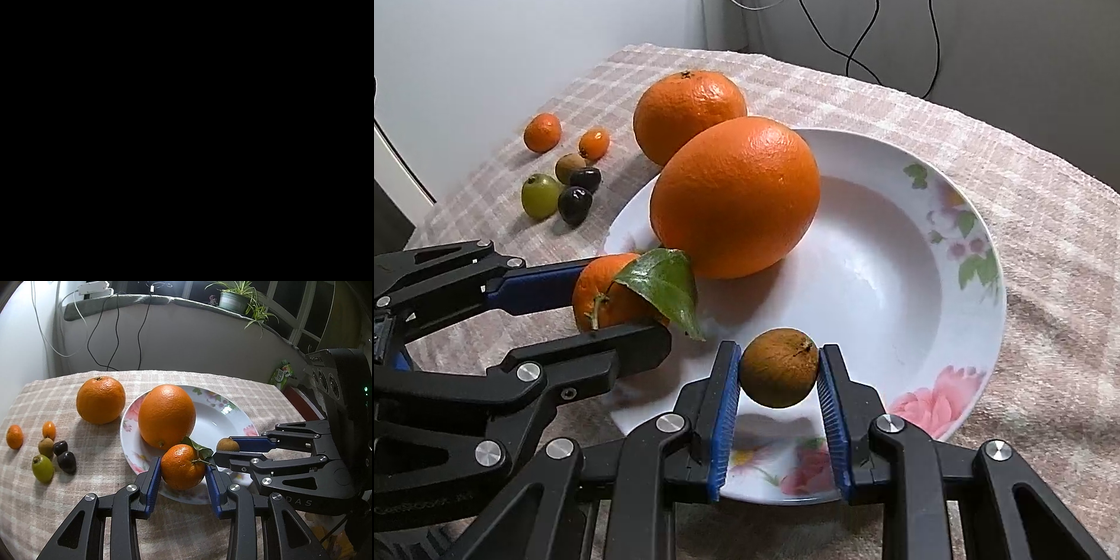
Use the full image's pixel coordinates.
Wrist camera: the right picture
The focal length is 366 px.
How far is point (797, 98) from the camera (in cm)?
27.5
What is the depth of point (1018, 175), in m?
0.202
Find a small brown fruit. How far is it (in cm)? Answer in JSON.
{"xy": [779, 368], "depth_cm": 10.7}
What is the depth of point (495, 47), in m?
0.290
